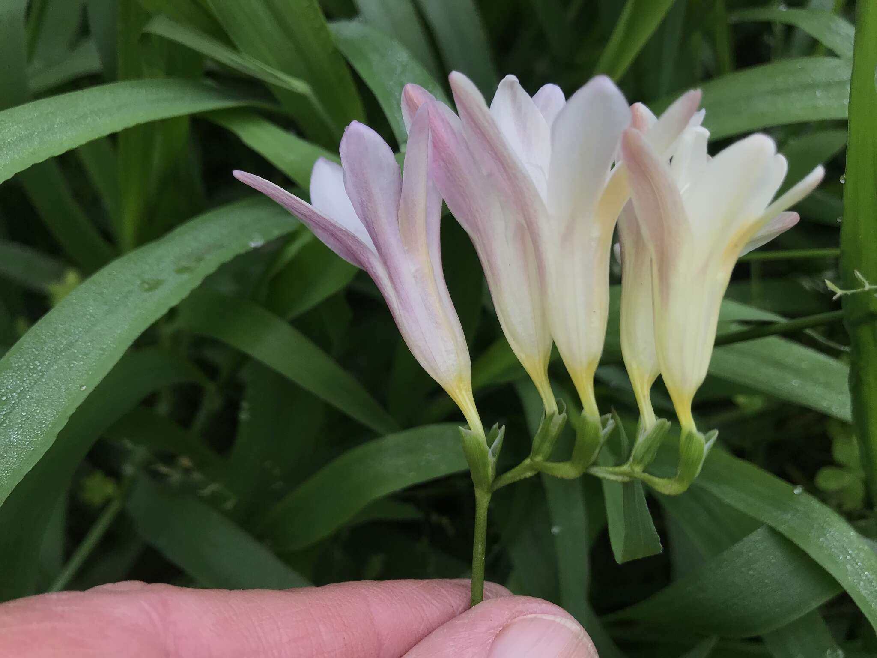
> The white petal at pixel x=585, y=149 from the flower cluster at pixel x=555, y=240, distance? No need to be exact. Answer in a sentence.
The distance separating the white petal at pixel x=585, y=149 and the flower cluster at pixel x=555, y=240 is roughly 14 mm.
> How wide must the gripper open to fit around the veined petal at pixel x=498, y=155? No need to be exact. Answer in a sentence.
A grasp on the veined petal at pixel x=498, y=155 requires a jaw opening of about 11 mm.
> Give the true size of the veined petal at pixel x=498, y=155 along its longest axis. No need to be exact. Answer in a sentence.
In real life, the veined petal at pixel x=498, y=155 is about 24 mm long.
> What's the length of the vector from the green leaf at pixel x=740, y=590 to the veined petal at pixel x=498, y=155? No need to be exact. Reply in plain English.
Straight-line distance, the green leaf at pixel x=740, y=590 to the veined petal at pixel x=498, y=155: 91 mm.
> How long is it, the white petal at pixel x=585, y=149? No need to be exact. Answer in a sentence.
The longest side of the white petal at pixel x=585, y=149 is approximately 19 mm.
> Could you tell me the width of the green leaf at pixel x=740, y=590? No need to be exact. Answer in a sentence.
A gripper closing on the green leaf at pixel x=740, y=590 needs an opening of about 21 mm.
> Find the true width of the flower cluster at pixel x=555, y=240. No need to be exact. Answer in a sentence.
For the flower cluster at pixel x=555, y=240, the width is 68 mm.
